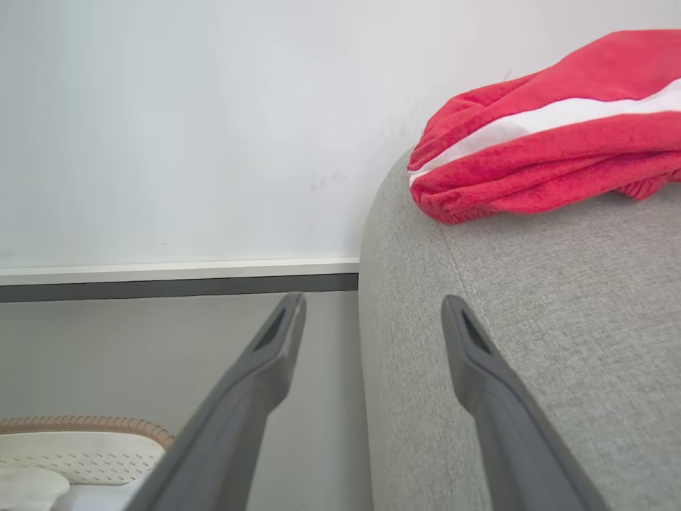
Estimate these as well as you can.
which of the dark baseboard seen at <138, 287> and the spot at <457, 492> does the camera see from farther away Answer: I think the dark baseboard seen at <138, 287>.
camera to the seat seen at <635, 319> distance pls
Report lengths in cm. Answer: The camera is 12.1 cm from the seat seen at <635, 319>.
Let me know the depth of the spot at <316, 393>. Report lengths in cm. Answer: Depth: 47.2 cm.
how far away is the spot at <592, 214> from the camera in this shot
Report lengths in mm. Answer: I'd estimate 169 mm.
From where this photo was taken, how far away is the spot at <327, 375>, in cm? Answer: 49.5 cm from the camera.
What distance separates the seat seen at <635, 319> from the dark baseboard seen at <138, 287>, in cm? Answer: The distance is about 66.8 cm.
